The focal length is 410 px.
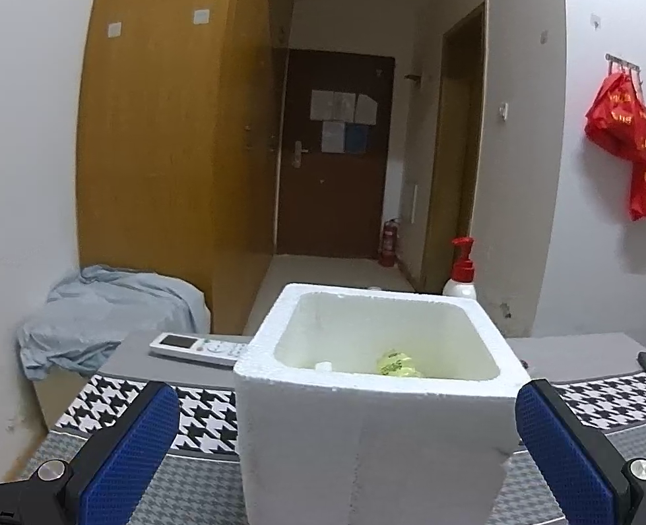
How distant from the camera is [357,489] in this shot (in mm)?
229

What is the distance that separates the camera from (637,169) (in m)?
1.259

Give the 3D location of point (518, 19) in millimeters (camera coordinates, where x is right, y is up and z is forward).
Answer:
(913, 1168, 1521)

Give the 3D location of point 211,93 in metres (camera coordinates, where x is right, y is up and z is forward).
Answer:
(-0.401, 0.598, 1.319)

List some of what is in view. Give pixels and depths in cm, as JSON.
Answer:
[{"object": "green soft packet", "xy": [397, 365], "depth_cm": 34.4}, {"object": "white foam box", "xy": [370, 458], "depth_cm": 22.1}]

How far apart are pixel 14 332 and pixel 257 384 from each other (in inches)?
49.80

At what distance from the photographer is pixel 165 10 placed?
4.011 feet

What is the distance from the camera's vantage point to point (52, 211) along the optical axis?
1231 mm

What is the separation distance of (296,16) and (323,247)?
2377 millimetres

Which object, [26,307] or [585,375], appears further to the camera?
[26,307]

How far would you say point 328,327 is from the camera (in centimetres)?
37.1

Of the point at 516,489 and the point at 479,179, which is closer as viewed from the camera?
the point at 516,489

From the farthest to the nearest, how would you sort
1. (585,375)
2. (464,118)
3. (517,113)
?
(464,118) > (517,113) > (585,375)

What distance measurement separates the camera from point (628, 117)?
3.665 feet

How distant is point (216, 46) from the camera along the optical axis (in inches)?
50.13

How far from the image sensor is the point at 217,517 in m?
0.281

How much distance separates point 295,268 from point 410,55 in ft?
7.805

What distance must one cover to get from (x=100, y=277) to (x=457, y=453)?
152.8 cm
